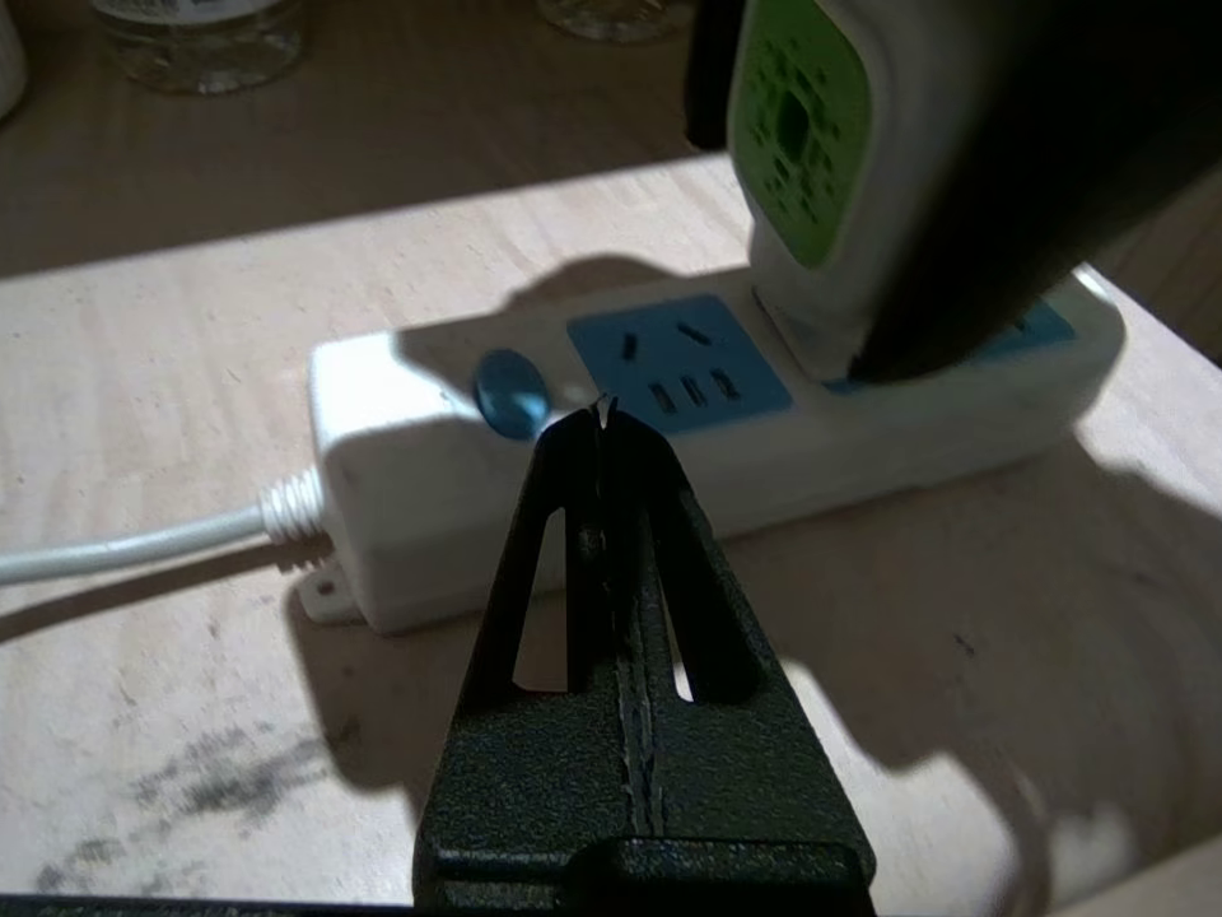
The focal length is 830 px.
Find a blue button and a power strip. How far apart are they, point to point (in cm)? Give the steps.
Blue button: pixel (511, 392), depth ≈ 13.6 cm
Power strip: pixel (438, 396), depth ≈ 13.8 cm
Gap in the image plane ≈ 1.2 cm
Depth gap = 13.8 − 13.6 = 0.2 cm
Straight-line distance = √(gap in the image plane² + depth gap²) = √(1.2² + 0.2²) = 1.2 cm
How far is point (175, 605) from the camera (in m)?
0.15
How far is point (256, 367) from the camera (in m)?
0.18
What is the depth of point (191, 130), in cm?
24.6
